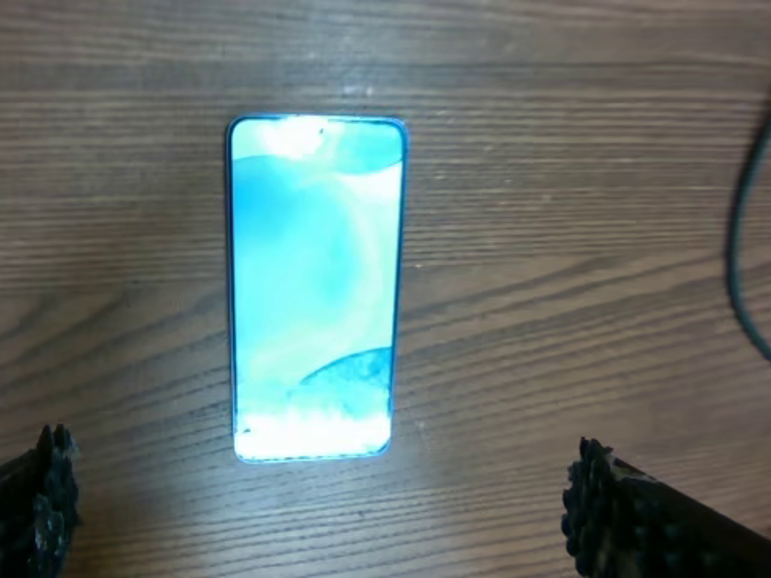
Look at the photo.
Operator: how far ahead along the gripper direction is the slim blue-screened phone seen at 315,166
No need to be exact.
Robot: 15 cm.
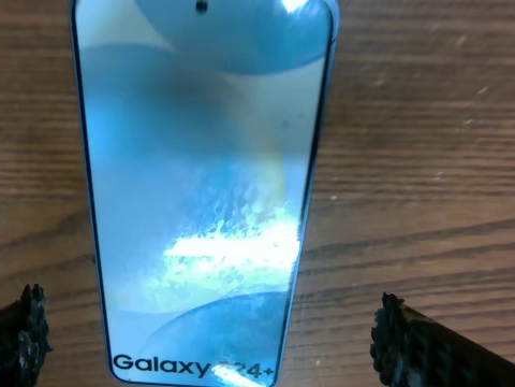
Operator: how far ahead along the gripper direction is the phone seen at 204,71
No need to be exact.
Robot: 3 cm.
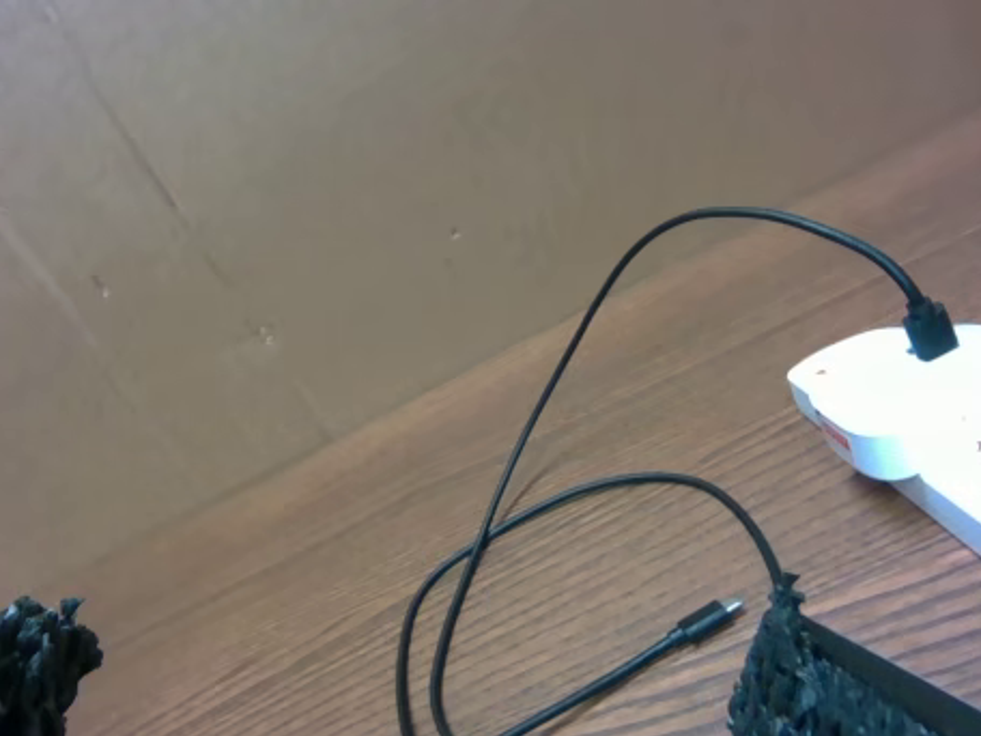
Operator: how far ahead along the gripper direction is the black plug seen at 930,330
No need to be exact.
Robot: 18 cm.
